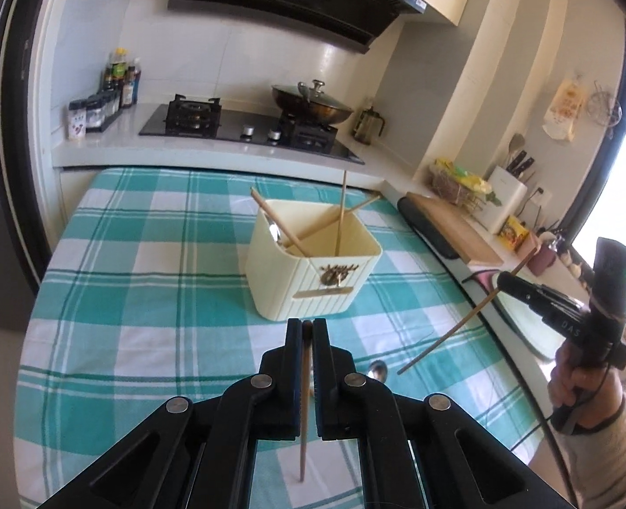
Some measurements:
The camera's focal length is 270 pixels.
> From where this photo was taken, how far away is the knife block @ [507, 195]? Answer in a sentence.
Along the camera's viewing axis, the knife block @ [507, 195] is 82.4 cm out.
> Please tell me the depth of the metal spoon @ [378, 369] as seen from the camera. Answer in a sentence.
The estimated depth of the metal spoon @ [378, 369] from the camera is 34.3 cm.
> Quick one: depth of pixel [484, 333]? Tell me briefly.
Pixel [484, 333] sits 51.0 cm from the camera.
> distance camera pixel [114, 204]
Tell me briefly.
Along the camera's viewing axis, pixel [114, 204] is 43.9 cm out.
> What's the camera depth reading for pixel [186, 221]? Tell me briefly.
Along the camera's viewing axis, pixel [186, 221] is 47.5 cm out.
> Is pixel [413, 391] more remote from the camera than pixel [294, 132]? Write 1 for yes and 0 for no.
0
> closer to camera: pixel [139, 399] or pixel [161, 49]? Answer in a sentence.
Between pixel [161, 49] and pixel [139, 399], the nearer to the camera turns out to be pixel [139, 399].
